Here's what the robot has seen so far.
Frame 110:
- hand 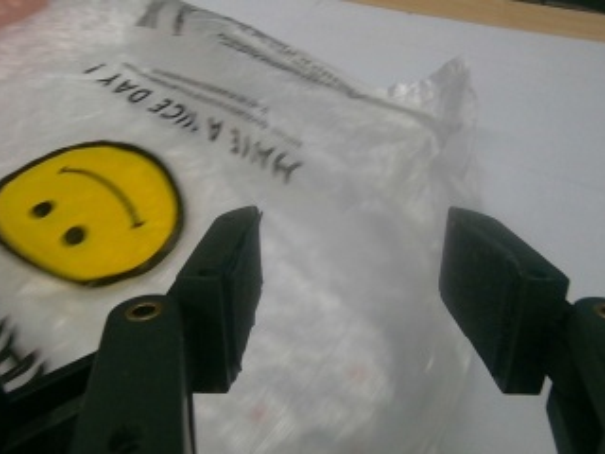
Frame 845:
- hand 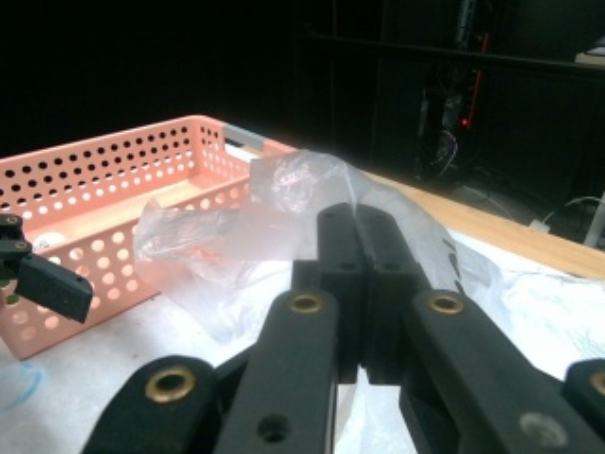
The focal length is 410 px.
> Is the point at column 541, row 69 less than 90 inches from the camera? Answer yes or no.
Yes
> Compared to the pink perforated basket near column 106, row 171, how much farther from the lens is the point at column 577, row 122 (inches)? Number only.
39.3
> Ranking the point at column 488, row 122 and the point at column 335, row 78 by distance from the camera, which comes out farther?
point at column 488, row 122
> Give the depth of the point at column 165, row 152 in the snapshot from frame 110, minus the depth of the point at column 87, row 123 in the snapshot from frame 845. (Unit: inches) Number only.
-32.3
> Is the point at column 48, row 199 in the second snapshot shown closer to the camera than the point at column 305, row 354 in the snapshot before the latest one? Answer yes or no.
No
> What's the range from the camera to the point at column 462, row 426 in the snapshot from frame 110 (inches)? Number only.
5.7
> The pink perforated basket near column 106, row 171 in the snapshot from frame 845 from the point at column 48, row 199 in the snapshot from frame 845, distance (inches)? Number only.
2.7
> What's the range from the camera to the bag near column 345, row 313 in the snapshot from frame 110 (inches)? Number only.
6.9
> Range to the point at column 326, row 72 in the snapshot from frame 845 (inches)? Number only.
58.3
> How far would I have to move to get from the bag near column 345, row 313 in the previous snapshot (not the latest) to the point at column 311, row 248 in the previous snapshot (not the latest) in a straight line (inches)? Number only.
1.4
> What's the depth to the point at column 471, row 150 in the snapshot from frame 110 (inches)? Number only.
8.9
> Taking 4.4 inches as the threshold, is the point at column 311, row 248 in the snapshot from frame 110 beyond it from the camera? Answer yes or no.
Yes
